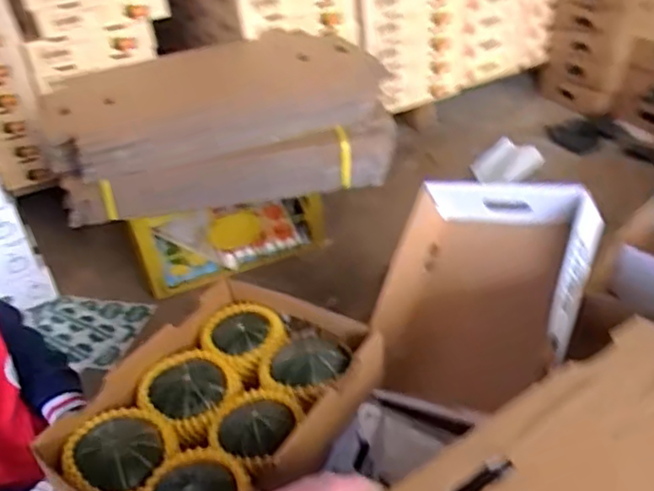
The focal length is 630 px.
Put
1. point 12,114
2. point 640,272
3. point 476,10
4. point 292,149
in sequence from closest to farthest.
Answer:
point 640,272
point 292,149
point 12,114
point 476,10

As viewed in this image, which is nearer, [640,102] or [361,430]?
[361,430]

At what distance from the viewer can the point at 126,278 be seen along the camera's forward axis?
148.6cm

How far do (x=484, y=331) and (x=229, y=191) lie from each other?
0.542 meters

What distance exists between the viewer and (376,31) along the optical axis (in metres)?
1.659

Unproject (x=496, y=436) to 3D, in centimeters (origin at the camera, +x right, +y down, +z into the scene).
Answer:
(15.9, 17.9, 58.9)

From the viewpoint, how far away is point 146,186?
117.1 centimetres

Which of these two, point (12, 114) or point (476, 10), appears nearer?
point (12, 114)

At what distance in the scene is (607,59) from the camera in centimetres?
185.0

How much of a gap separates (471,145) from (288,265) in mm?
720

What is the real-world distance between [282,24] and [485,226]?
0.806 meters

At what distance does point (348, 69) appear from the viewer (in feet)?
4.515

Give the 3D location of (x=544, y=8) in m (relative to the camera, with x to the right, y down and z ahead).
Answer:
(0.615, -0.673, 1.855)

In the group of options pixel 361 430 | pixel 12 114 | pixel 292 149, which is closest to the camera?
pixel 361 430

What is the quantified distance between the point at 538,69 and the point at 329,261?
1.009 meters

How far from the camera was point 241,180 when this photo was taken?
47.45 inches

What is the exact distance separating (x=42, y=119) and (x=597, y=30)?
1.492 metres

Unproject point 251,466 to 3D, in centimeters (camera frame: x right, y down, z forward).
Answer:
(-8.0, 23.4, 65.1)

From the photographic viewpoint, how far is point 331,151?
1.211 m

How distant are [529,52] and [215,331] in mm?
1503

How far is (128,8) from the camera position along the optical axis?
140.3 cm

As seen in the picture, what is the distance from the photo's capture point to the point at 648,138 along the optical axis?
1.757 metres

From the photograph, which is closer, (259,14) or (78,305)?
(78,305)
